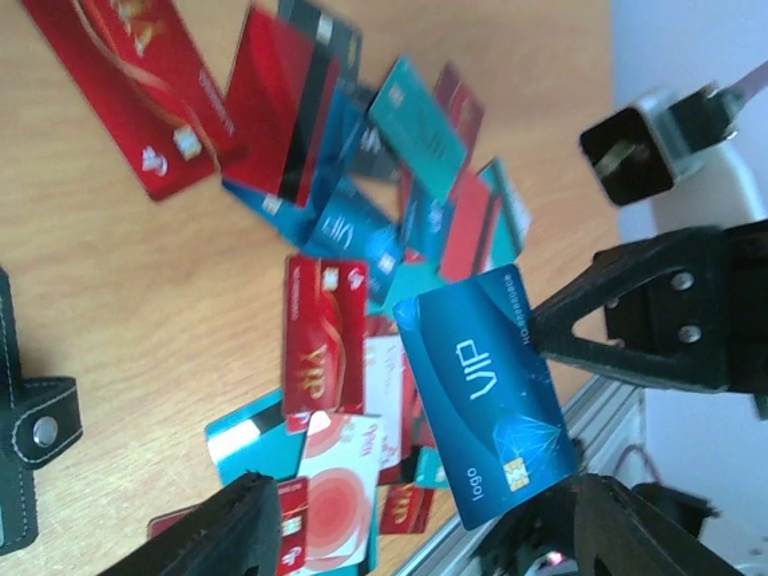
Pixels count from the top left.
What's the fingertip-to-target distance if the target is the card holder at pixel (40, 413) (meters)? 0.157m
What is the Euclidean distance from the gripper fingertips to the red VIP card at pixel (129, 54) (meters)? 0.215m
From the fingertips, how far forward (along the gripper axis) is the blue credit card at pixel (483, 377) (meters)? 0.089m
How far must I translate sideways so my jaws align with the blue credit card at pixel (483, 377) (meters)? 0.019m right
